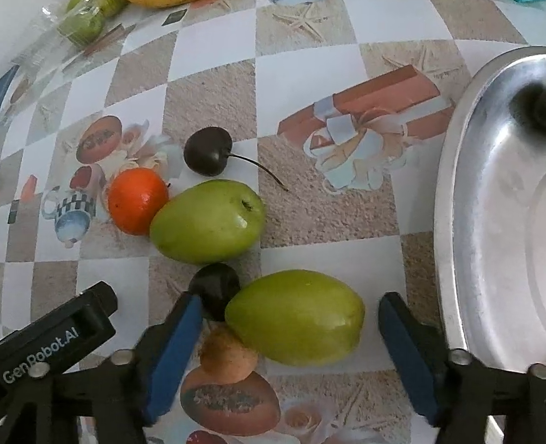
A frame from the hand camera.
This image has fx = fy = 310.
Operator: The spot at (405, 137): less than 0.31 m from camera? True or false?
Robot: true
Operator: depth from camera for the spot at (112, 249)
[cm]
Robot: 17.2 cm
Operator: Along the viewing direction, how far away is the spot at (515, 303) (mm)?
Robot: 106 mm
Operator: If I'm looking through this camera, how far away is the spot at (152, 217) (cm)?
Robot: 14.7 cm
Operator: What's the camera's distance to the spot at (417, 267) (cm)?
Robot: 12.6 cm
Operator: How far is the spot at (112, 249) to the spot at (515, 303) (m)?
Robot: 0.225 m
